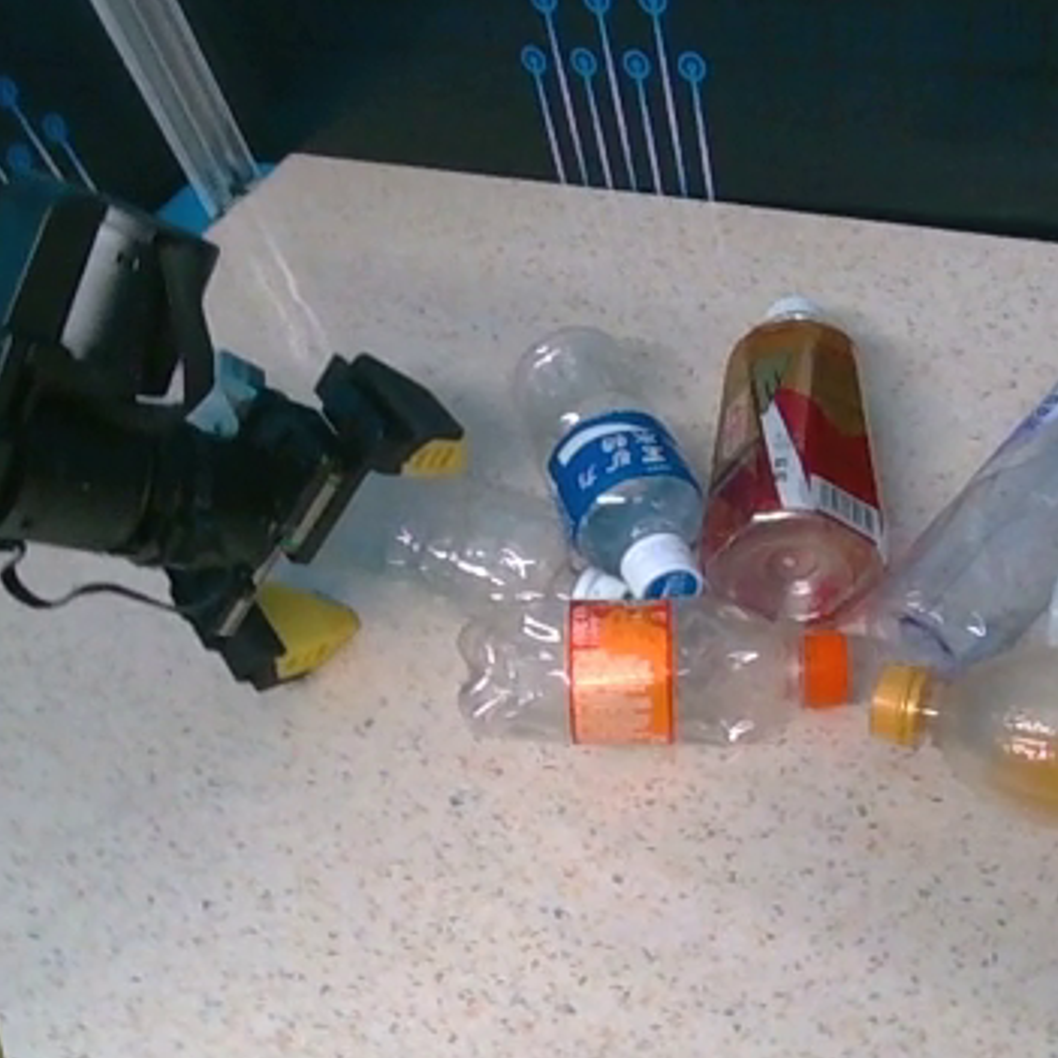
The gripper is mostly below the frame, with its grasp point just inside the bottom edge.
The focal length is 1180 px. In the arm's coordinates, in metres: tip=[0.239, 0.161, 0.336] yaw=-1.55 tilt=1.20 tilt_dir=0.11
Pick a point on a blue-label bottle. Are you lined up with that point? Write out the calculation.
Blue-label bottle: at (619, 486)
Spot straight below the gripper: below the picture
Offset right in the picture ≈ -0.040 m
Offset up in the picture ≈ 0.339 m
Picture right, in the arm's axes = (cos(yaw), sin(yaw)) = (cos(-1.55), sin(-1.55)) = (0.021, -1.000)
Picture up, in the arm's axes = (-sin(yaw), cos(yaw)) = (1.000, 0.021)
Move = offset right * picture right + offset up * picture up = -0.040 * (0.021, -1.000) + 0.339 * (1.000, 0.021) = (0.338, 0.047) m
Target = tip + move = (0.239, 0.161) + (0.338, 0.047) = (0.577, 0.208) m
Distance to move = sqrt(0.338^2 + 0.047^2) = 0.341 m
Lined up (within 0.02 m)? 0.341 >= 0.02, so no
